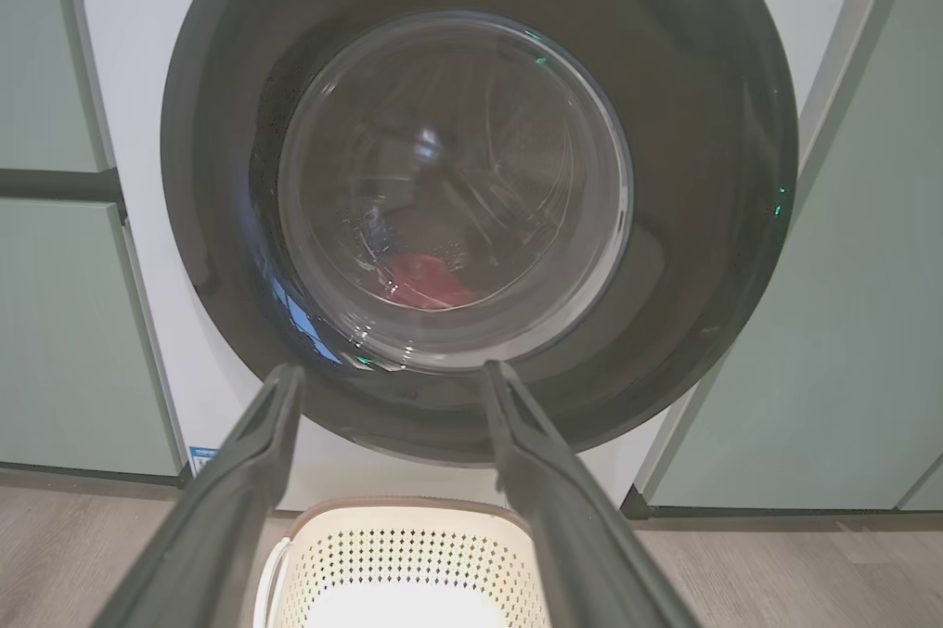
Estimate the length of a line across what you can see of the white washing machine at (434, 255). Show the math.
Physical size ~ 54.8 cm
Endpoints: (135, 255), (776, 255)
Apparent size = 776 - 135 = 641 px
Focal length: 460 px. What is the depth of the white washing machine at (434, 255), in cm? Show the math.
Distance from the camera = focal length * physical size / apparent size = 460 * 54.8 / 641 = 39.3 cm
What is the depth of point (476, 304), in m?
0.491
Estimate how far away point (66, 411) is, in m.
0.573
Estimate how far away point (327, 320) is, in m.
0.485
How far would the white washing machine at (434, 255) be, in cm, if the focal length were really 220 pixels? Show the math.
Distance from the camera = focal length * physical size / apparent size = 220 * 54.8 / 641 = 18.8 cm
